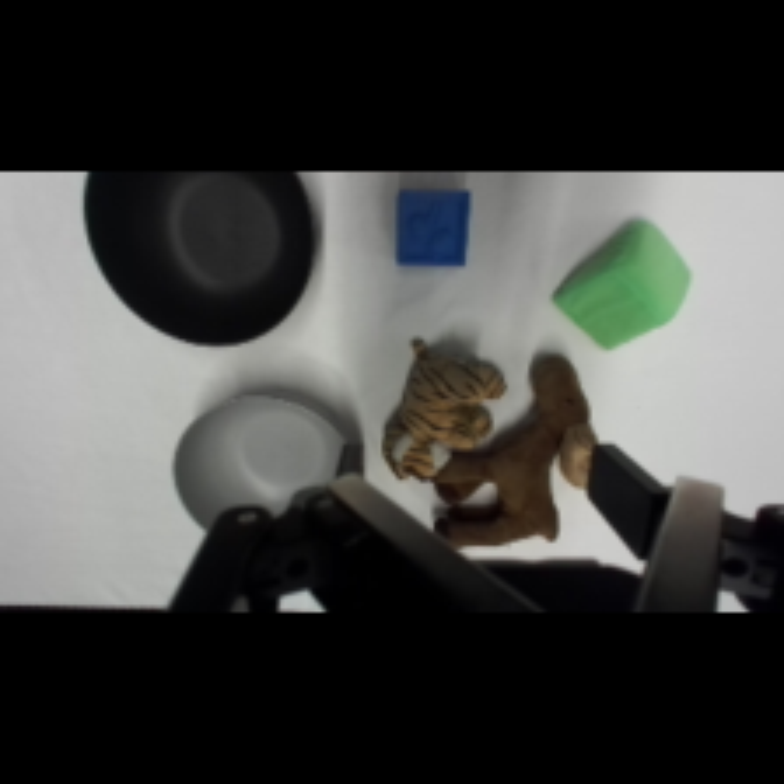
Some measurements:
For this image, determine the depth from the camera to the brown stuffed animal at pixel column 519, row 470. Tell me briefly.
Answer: It's about 0.422 metres away.
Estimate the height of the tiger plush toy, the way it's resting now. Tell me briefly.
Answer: Its top is 0.049 metres up.
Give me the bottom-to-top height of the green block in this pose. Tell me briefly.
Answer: It's 0.049 metres tall.
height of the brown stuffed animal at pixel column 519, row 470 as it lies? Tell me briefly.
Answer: Its top is 0.064 metres up.
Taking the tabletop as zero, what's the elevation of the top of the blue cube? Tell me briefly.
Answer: It reaches 0.054 metres.
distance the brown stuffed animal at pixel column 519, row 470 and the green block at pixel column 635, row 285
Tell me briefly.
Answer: About 0.196 metres.
